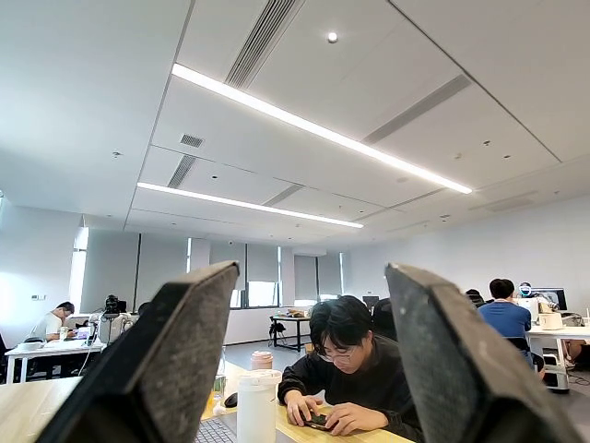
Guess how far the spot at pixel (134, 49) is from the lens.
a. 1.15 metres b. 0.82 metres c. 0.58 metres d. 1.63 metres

d.

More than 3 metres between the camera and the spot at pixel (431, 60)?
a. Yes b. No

b.

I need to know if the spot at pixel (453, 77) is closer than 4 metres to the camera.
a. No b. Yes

b.

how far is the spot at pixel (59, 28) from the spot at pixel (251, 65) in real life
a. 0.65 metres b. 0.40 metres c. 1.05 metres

c.

